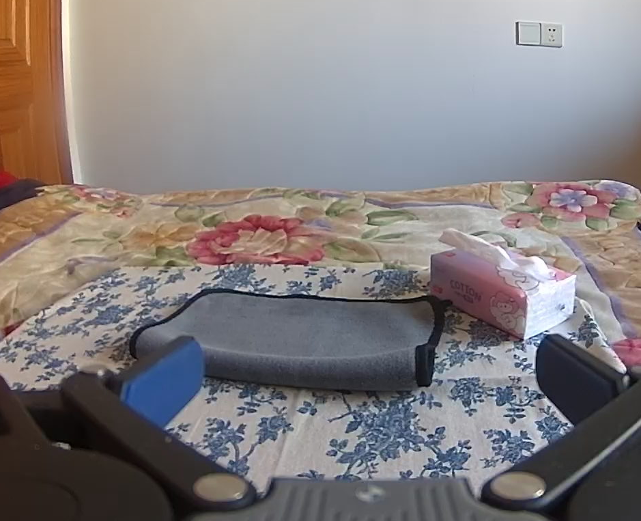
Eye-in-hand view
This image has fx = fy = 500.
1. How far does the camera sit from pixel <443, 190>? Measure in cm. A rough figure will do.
about 107 cm
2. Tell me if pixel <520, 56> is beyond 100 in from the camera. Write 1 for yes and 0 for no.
0
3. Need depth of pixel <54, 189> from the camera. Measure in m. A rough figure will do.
about 1.13 m
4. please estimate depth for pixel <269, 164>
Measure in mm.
about 1902 mm
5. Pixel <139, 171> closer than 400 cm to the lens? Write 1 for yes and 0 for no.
1
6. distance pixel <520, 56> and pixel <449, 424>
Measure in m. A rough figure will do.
about 1.58 m
